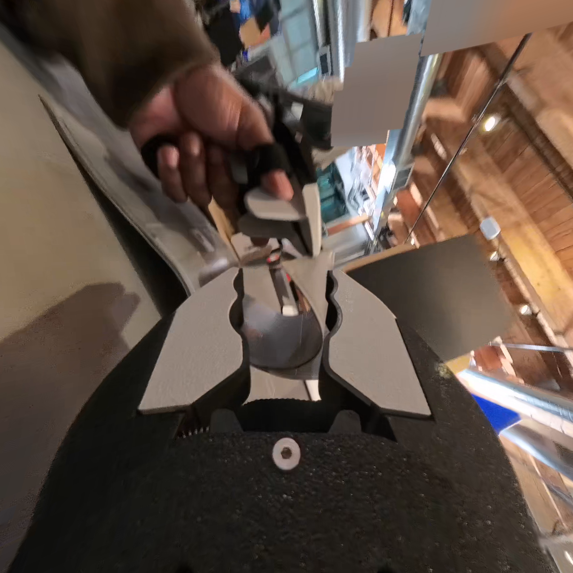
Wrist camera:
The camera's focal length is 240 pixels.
Give me the depth of the spot at <337, 390>.
Answer: 0.2ft
farther from camera: the spot at <545, 501> than the spot at <511, 179>?
Answer: yes
How far off is the spot at <73, 92> from whoever took this picture?
Answer: 0.6ft
Ranking the spot at <315, 10> and the spot at <549, 313> by distance from the camera, which comes out farther?
Answer: the spot at <315, 10>
For this image, determine the depth of the spot at <340, 7>.
Answer: 13.8ft
Estimate the real-world distance between the spot at <545, 501> and the spot at <315, 10>.
Answer: 33.3ft
